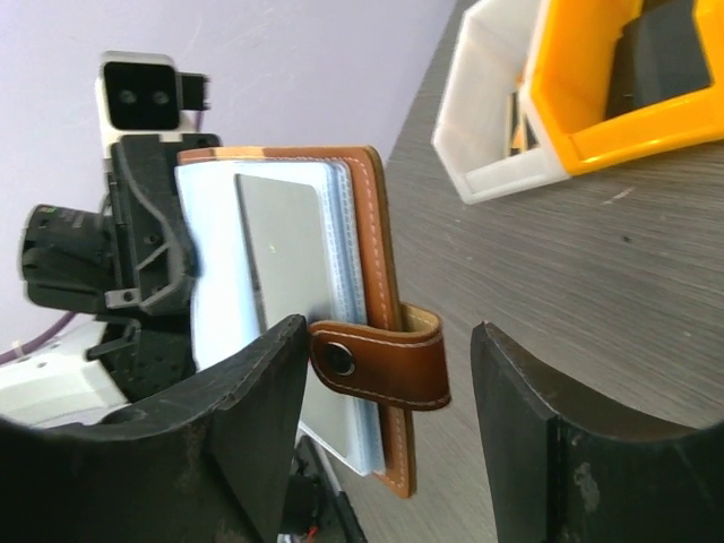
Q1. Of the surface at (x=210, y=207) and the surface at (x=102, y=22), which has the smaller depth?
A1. The surface at (x=210, y=207).

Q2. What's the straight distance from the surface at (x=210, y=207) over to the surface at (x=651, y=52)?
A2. 30.9cm.

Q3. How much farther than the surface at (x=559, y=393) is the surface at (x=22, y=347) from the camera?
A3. 31.4cm.

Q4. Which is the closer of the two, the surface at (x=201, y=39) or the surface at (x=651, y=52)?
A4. The surface at (x=651, y=52).

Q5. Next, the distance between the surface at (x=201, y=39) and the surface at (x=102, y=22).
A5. 11.5cm.

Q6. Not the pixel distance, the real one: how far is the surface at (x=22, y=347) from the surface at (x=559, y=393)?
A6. 43.6cm.

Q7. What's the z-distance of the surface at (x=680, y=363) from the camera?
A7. 25.9cm.

